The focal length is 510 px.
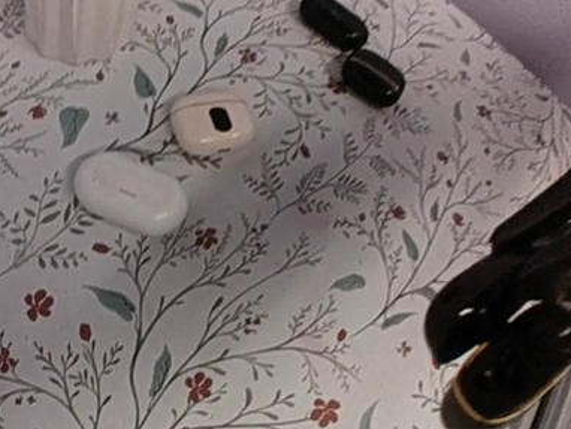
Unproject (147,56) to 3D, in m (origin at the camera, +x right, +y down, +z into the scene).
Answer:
(-0.099, -0.116, 0.349)

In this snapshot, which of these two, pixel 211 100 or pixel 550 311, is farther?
pixel 211 100

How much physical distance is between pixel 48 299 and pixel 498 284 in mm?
218

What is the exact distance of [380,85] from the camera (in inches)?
15.53

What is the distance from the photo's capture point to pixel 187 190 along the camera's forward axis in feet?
1.013

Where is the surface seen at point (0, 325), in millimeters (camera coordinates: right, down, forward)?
(-147, 58, 231)

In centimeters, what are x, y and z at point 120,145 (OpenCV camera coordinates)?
(-10.3, -4.4, 30.7)

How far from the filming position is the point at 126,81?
13.07 inches

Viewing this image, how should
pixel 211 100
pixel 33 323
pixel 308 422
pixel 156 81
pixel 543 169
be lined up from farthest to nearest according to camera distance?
pixel 543 169 → pixel 156 81 → pixel 211 100 → pixel 308 422 → pixel 33 323

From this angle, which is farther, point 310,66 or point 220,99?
point 310,66

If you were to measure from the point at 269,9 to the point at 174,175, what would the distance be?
200mm

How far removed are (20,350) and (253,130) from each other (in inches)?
7.66

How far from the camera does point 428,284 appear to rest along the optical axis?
0.341m

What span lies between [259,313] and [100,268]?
3.66 inches

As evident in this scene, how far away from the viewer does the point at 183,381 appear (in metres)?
0.254

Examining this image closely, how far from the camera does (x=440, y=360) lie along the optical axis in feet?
0.441

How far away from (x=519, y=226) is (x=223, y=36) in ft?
0.991

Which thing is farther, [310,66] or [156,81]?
[310,66]

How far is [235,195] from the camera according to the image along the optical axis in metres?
0.319

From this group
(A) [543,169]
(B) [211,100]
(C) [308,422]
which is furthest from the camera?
(A) [543,169]

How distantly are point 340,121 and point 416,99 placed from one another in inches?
3.67

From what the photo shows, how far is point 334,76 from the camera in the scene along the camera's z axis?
0.405 metres

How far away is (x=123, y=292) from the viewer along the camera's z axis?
10.43 inches
